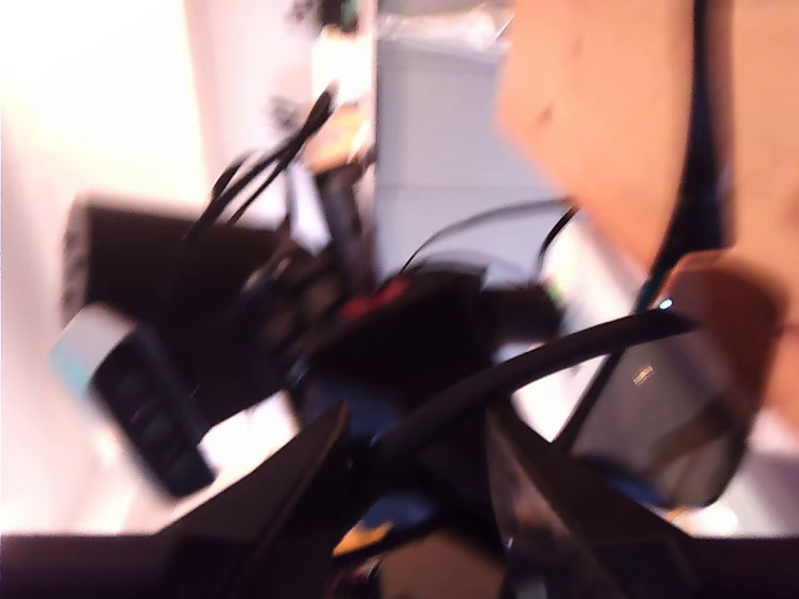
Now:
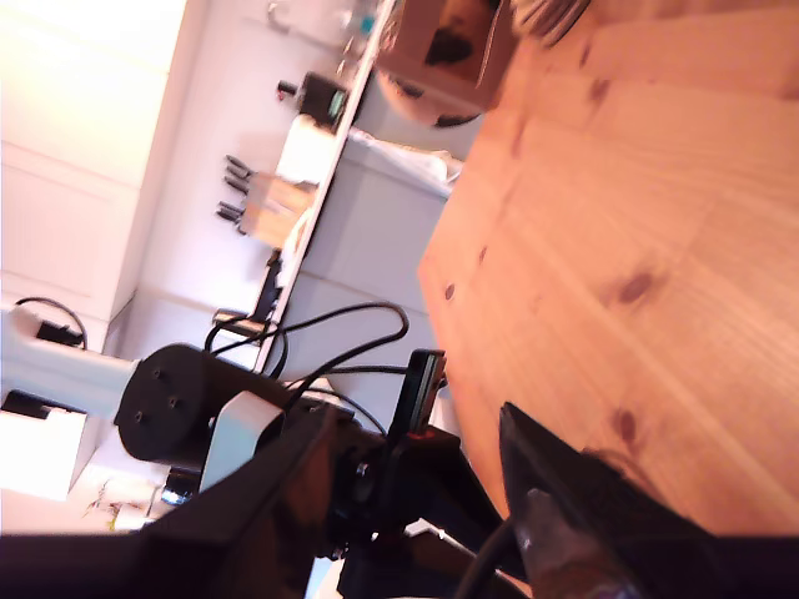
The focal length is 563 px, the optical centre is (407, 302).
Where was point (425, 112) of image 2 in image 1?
out of view
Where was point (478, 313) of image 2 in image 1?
[593, 113]
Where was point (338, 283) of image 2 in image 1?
[417, 186]
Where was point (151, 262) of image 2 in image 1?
hidden
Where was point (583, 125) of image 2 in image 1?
out of view
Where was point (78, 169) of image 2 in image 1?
[142, 161]
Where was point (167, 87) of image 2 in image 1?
[191, 49]
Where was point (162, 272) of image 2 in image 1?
hidden
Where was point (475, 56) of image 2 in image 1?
out of view
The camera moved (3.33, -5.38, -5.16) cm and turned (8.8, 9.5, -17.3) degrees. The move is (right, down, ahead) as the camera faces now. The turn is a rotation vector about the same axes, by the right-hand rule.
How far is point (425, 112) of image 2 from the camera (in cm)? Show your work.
Same point in image 1: out of view, so can't triangulate
Depth by eye ~ 101.8 cm
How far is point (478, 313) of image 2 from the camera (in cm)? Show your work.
Same point in image 1: (593, 113)
Lens distortion: small
With the camera's turn undone = (593, 113) rotated by (-8.8, -9.5, 17.3) degrees = (522, 255)
Parallax in y = 255 - 313 = -58 px
Pixels from centre = 255 - 302 = -47 px
Depth = (focal length * move down - pixels from centre * move ahead) / parallax = (563 * (-5.38) - (-47) * (-5.16)) / (-58) = (-3028.94 - 242.52) / (-58) = -3271.46 / (-58) = 56.4 cm
